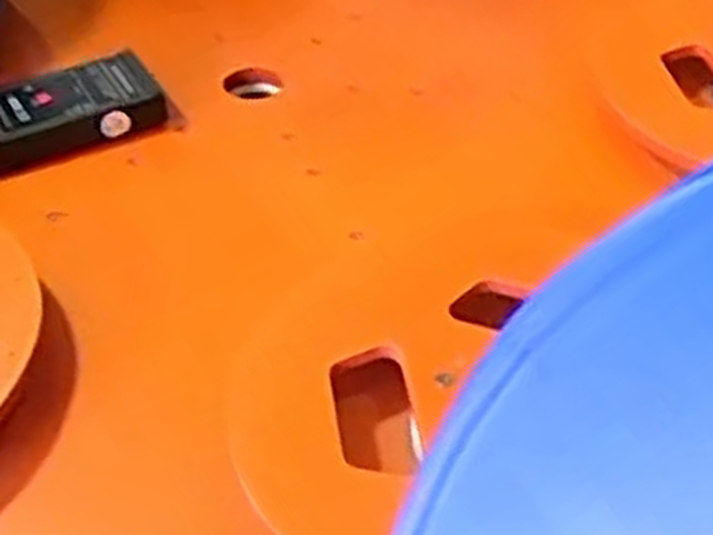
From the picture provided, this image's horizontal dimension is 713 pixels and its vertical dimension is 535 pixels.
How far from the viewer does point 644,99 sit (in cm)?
103.4

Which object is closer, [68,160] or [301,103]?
[68,160]

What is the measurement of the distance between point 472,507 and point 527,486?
1.6 centimetres

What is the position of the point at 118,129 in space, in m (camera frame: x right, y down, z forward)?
(-0.169, -0.097, 0.837)

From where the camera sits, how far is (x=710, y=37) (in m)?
0.879

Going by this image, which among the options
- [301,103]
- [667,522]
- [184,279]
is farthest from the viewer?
[301,103]

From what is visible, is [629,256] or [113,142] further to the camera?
[113,142]

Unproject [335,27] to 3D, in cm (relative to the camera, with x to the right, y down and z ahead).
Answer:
(-1.7, -20.2, 99.3)

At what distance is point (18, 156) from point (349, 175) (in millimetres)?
268

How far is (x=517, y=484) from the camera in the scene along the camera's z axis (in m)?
0.316

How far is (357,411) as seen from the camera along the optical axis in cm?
64.8

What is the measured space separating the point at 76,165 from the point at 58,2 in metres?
0.268

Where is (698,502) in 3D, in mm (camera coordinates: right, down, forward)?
(89, 61, 297)

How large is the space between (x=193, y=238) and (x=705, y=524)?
0.583 metres

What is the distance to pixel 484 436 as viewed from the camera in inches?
12.59

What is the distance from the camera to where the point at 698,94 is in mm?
866

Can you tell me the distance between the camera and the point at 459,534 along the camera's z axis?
1.050 feet

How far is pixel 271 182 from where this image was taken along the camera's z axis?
0.874m

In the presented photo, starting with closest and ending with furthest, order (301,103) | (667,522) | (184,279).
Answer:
1. (667,522)
2. (184,279)
3. (301,103)

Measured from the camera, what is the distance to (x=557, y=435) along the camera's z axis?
1.027 feet

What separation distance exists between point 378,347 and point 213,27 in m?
0.439

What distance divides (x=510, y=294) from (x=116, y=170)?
308 mm

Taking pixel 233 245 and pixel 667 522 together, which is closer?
pixel 667 522
